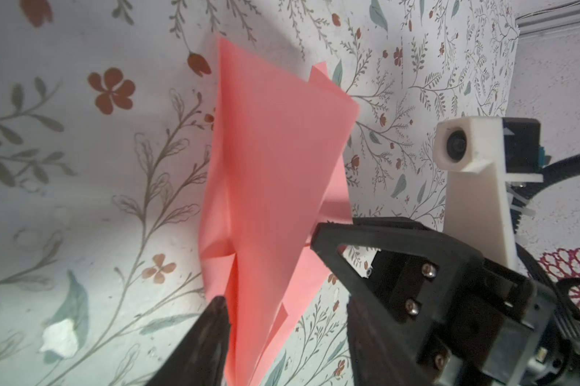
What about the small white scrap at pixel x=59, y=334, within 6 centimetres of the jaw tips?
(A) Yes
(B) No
B
